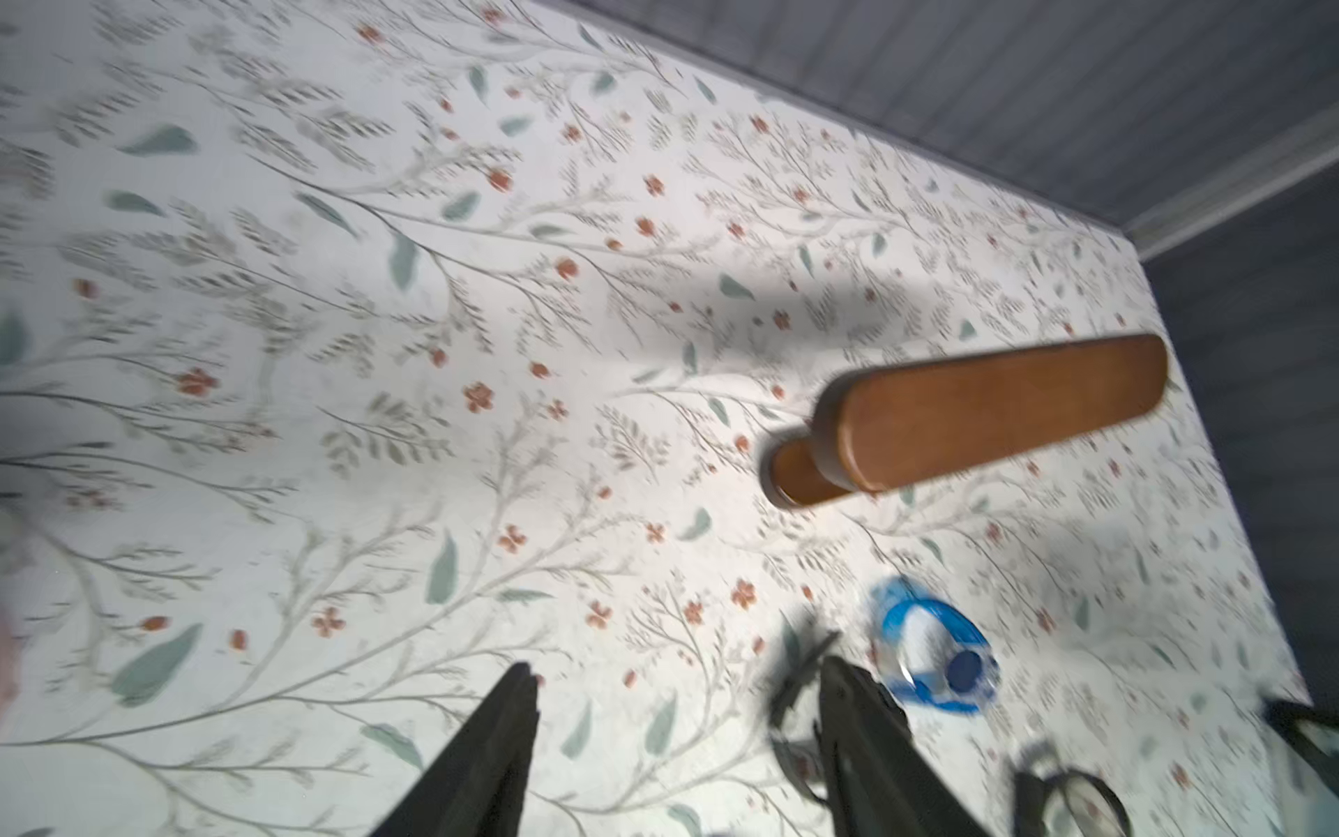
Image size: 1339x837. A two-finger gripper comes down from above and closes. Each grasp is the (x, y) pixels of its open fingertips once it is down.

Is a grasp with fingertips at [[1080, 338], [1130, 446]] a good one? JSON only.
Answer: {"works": false, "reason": "off_balance"}

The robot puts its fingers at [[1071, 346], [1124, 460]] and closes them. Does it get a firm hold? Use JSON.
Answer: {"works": false, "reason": "off_balance"}

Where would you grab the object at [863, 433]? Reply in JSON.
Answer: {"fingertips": [[964, 349], [1018, 482]]}

